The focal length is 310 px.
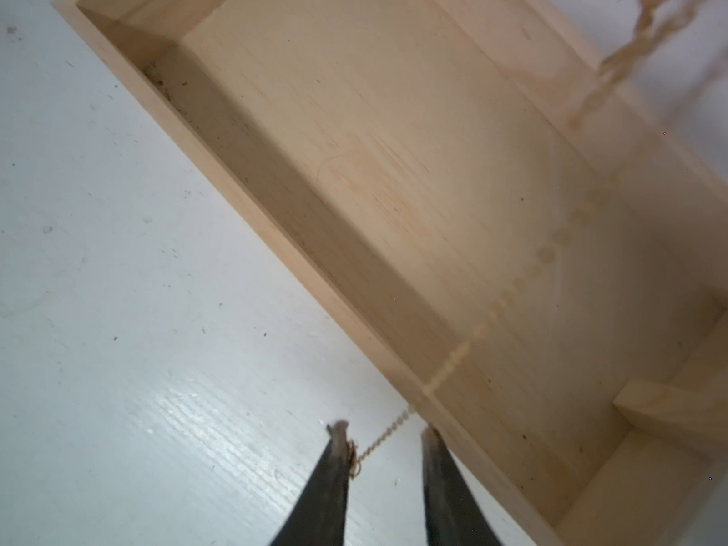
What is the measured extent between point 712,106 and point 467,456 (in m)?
0.222

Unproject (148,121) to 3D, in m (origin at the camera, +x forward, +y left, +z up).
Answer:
(0.158, 0.107, 0.070)

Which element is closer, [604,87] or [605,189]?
[604,87]

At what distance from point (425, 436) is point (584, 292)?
116mm

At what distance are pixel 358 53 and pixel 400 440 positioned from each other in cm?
18.2

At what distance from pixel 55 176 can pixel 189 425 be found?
0.129 metres

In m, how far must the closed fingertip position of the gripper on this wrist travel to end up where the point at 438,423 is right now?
0.029

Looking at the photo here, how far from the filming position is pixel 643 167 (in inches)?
5.24

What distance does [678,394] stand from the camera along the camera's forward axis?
0.122 metres

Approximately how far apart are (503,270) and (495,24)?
11.1 cm

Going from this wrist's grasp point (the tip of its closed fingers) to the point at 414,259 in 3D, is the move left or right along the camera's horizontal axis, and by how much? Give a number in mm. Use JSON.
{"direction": "right", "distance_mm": 19}

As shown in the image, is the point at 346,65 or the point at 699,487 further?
the point at 346,65

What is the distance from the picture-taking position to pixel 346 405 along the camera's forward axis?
0.483 feet

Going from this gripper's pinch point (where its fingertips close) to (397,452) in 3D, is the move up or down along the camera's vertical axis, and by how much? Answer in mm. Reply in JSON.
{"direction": "down", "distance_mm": 30}

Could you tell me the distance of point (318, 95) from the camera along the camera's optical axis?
0.156 meters

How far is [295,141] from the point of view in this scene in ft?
0.506

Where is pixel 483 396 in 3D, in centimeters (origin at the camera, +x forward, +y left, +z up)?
(14.4, -5.8, -5.5)

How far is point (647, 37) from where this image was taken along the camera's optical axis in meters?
0.163

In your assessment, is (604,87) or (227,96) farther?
(227,96)

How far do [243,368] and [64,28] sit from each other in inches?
7.21

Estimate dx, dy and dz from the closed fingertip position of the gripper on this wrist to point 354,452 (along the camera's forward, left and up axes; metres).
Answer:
(0.050, 0.010, -0.029)

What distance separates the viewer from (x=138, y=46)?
0.148m

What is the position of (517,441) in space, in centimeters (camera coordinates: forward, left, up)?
(14.3, -7.4, -7.5)

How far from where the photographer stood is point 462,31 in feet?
0.521

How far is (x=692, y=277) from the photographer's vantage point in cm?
14.9
